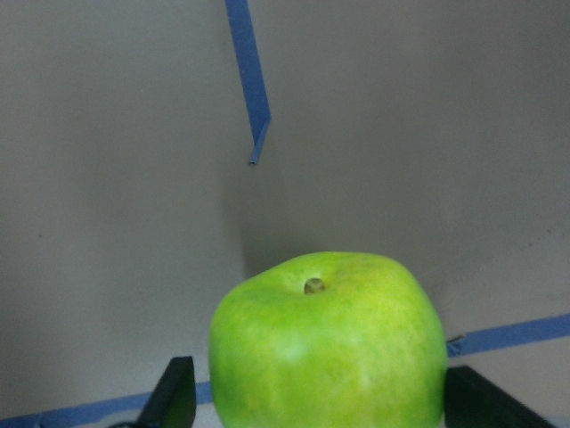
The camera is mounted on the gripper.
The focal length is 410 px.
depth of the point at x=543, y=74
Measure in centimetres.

17.7 centimetres

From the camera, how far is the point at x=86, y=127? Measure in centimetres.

19.4 centimetres

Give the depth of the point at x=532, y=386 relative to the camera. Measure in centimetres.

18.3 centimetres

